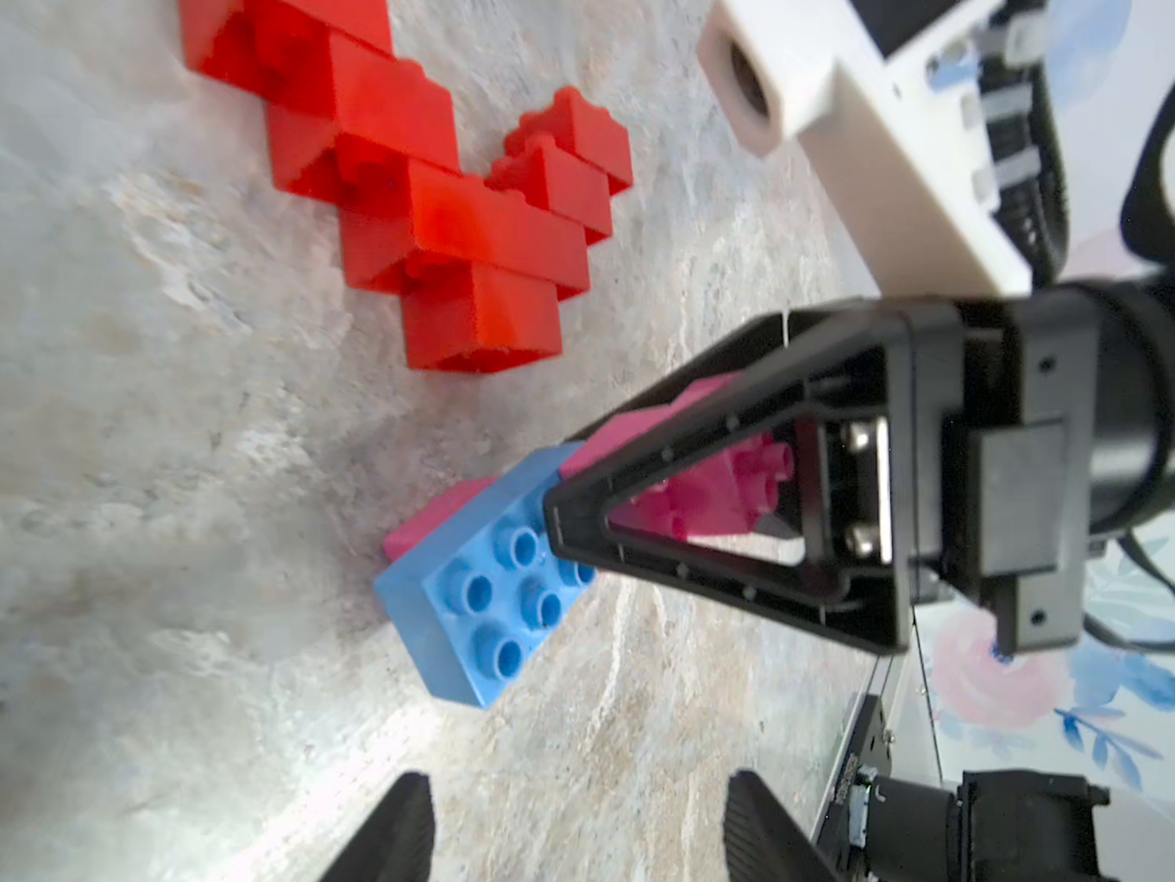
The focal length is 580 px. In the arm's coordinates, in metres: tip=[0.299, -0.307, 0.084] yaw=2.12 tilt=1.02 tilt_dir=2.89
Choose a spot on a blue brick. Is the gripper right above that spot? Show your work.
Blue brick: pixel (475, 593)
Where the gripper would land: (358, 721)
Gap right in the image ~ 0.005 m
Gap up in the image ~ 0.029 m
Image right, in the arm's axes = (cos(yaw), sin(yaw)) = (cos(2.12), sin(2.12)) = (-0.522, 0.853)
Image up, in the arm's axes = (-sin(yaw), cos(yaw)) = (-0.853, -0.522)
Move = gap right * image right + gap up * image up = 0.005 * (-0.522, 0.853) + 0.029 * (-0.853, -0.522) = (-0.027, -0.011) m
New position = tip + move = (0.299, -0.307) + (-0.027, -0.011) = (0.272, -0.318) m
Length of the move = sqrt((-0.027)**2 + (-0.011)**2) = 0.029 m
Lined up (within 0.02 m)? 0.029 >= 0.02, so no
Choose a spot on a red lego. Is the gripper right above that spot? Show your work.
Red lego: pixel (573, 122)
Where the gripper would land: (358, 721)
Gap right in the image ~ 0.041 m
Gap up in the image ~ 0.159 m
Image right, in the arm's axes = (cos(yaw), sin(yaw)) = (cos(2.12), sin(2.12)) = (-0.522, 0.853)
Image up, in the arm's axes = (-sin(yaw), cos(yaw)) = (-0.853, -0.522)
Move = gap right * image right + gap up * image up = 0.041 * (-0.522, 0.853) + 0.159 * (-0.853, -0.522) = (-0.157, -0.048) m
New position = tip + move = (0.299, -0.307) + (-0.157, -0.048) = (0.142, -0.355) m
Length of the move = sqrt((-0.157)**2 + (-0.048)**2) = 0.164 m
Lined up (within 0.02 m)? 0.164 >= 0.02, so no
